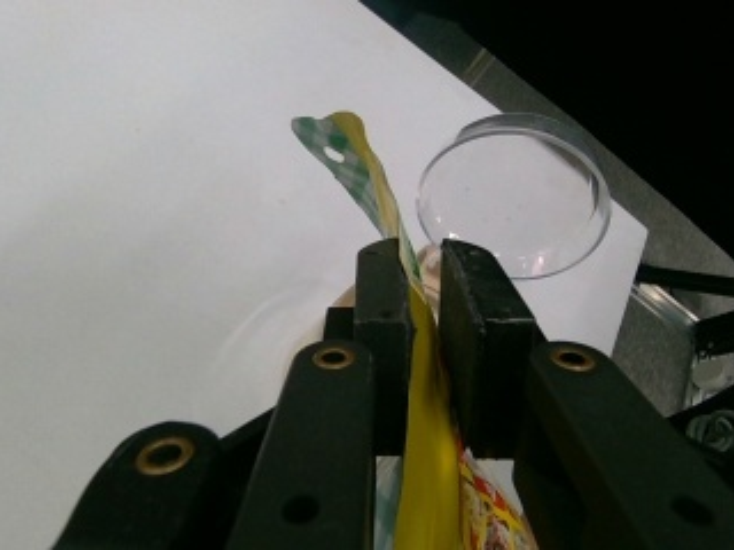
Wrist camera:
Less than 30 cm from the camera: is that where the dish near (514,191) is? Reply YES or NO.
YES
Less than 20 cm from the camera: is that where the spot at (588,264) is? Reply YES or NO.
NO
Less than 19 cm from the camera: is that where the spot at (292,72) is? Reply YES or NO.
NO
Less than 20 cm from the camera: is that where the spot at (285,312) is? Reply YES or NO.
NO
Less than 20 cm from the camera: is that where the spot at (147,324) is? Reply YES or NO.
NO
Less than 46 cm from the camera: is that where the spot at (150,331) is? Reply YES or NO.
YES
